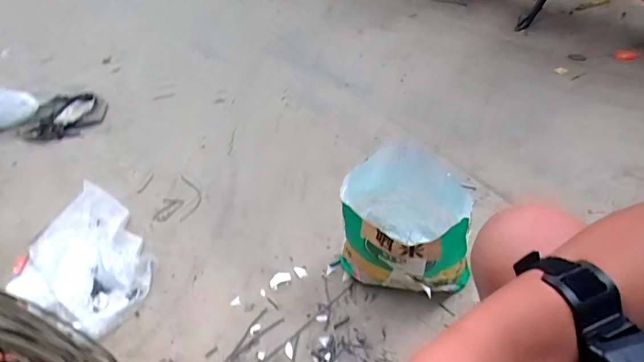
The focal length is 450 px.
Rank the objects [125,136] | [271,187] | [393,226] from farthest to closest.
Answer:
[125,136]
[271,187]
[393,226]

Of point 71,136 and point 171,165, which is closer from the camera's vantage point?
point 171,165

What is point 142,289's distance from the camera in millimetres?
1024

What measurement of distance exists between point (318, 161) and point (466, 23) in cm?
104.5

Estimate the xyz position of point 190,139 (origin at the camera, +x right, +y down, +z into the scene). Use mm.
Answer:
(-419, -131, 1436)

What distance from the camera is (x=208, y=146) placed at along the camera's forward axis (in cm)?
140.0

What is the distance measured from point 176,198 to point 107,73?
947mm

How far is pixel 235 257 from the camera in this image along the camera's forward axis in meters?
1.077

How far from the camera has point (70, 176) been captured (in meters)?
1.436

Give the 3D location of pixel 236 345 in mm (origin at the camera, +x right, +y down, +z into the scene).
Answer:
(-170, 330, 904)

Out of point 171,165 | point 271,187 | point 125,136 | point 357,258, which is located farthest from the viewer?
point 125,136

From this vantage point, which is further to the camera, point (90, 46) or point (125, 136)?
point (90, 46)

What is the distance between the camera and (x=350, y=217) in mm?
815

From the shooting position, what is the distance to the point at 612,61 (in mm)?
1471

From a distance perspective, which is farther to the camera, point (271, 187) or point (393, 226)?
point (271, 187)

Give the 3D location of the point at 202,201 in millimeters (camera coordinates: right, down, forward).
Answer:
(-330, 58, 1249)

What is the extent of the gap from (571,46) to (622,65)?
7.91 inches

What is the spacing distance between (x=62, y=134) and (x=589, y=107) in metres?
1.677

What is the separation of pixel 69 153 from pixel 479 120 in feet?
4.366

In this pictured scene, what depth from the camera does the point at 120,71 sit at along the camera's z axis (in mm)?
1856

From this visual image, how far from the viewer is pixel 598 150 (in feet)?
3.970

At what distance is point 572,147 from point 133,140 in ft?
4.398

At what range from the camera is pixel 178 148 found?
1413 mm
